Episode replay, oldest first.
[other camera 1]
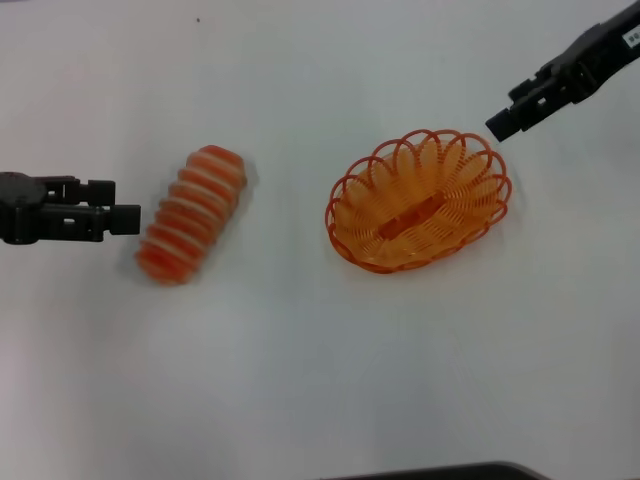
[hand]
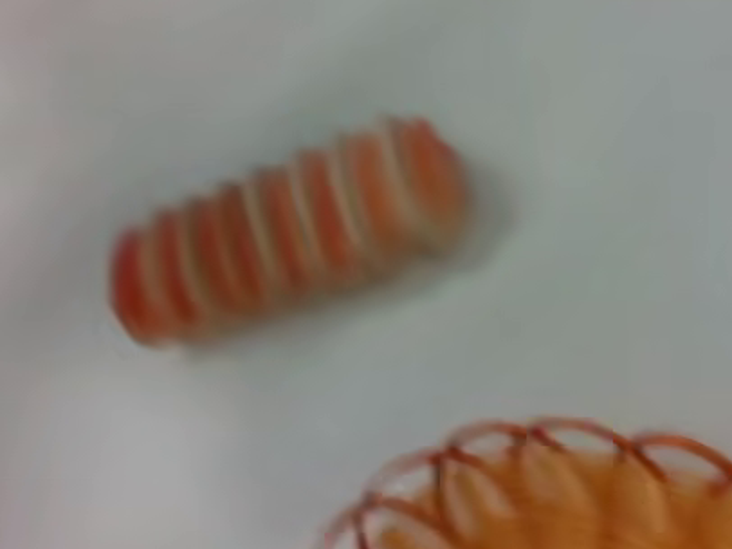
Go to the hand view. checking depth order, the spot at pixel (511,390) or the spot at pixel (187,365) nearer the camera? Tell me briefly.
The spot at pixel (511,390) is the nearer one.
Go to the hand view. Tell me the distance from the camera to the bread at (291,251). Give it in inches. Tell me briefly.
I'd estimate 16.1 in.
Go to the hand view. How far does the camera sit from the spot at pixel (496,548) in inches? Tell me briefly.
I'd say 13.5 in.
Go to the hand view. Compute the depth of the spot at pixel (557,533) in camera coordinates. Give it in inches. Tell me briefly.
13.2 in.
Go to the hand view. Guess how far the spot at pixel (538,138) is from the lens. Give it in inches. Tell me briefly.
The depth is 17.0 in.
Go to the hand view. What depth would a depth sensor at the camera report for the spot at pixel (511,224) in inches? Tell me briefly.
About 16.4 in.
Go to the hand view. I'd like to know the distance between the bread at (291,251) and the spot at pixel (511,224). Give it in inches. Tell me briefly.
Estimated: 3.3 in.
